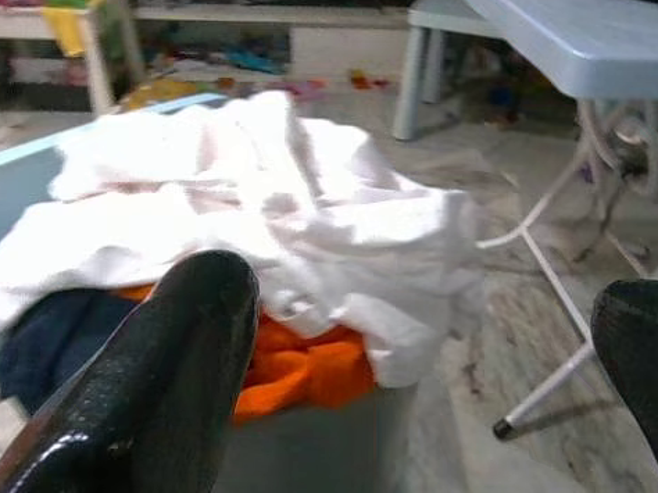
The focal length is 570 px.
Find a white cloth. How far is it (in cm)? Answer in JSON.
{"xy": [350, 245], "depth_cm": 34.0}
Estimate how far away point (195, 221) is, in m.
0.336
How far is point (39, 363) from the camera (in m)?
0.311
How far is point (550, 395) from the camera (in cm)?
112.6
